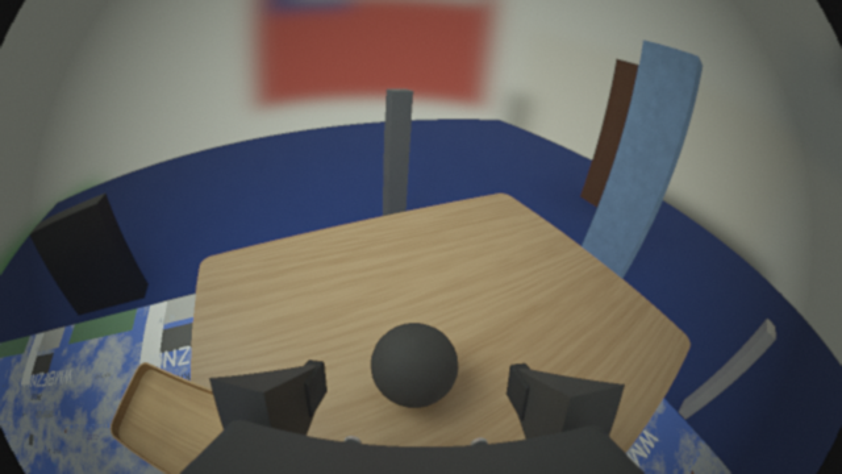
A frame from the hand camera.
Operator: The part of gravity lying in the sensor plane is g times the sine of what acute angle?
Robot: Approximately 55°
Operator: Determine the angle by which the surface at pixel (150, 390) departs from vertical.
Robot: Approximately 90°
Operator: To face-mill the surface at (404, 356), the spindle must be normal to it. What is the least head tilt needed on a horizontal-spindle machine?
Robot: Approximately 67°
